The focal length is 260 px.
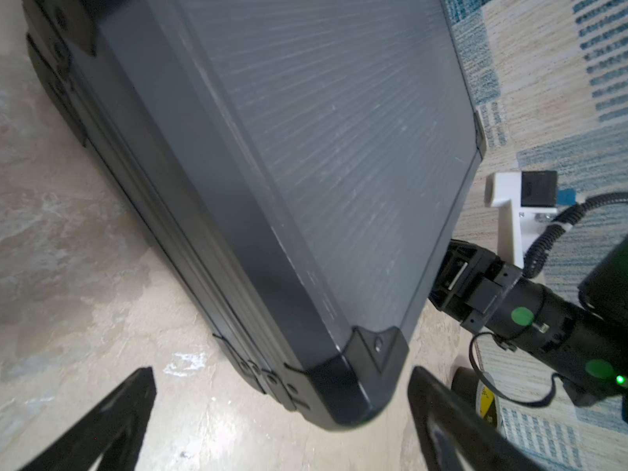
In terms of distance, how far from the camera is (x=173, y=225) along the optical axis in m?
0.107

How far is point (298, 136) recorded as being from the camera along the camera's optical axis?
0.101m

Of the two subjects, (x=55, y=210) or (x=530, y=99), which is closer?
(x=55, y=210)

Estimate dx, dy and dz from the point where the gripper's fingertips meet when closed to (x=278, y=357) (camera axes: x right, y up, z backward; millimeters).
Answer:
(-3, 1, -14)

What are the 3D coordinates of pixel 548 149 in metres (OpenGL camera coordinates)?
(0.330, 0.116, -0.420)

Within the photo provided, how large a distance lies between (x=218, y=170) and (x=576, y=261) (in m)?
0.534

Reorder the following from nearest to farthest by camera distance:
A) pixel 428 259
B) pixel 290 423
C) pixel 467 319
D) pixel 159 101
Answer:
pixel 159 101 < pixel 428 259 < pixel 290 423 < pixel 467 319

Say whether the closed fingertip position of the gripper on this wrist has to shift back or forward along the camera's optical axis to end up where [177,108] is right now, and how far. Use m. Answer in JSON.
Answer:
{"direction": "back", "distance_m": 0.022}

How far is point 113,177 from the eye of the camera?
12.0 cm

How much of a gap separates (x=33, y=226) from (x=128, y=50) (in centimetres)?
10.0

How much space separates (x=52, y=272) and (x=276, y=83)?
132 mm

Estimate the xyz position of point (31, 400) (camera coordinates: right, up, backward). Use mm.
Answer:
(-123, -68, -102)

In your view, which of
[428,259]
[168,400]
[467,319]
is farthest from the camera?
[467,319]

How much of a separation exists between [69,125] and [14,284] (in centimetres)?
7.6

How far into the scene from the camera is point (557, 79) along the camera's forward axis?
39.8 centimetres

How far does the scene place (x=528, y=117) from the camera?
42.4 centimetres

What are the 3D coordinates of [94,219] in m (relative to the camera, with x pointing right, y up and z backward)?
(-0.116, 0.008, -0.125)

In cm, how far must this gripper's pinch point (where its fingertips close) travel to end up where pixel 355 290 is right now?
4.3

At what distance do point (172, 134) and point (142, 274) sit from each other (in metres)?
0.096

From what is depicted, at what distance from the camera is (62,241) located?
115mm

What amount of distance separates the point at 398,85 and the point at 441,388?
15.7cm

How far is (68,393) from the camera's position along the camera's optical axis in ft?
0.361

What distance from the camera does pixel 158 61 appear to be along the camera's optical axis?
0.070 metres

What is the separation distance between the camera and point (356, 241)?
0.391ft

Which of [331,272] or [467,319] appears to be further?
[467,319]

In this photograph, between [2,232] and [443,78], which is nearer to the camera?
[2,232]

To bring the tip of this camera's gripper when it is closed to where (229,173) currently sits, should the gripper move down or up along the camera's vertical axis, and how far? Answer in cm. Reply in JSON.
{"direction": "up", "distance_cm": 6.7}
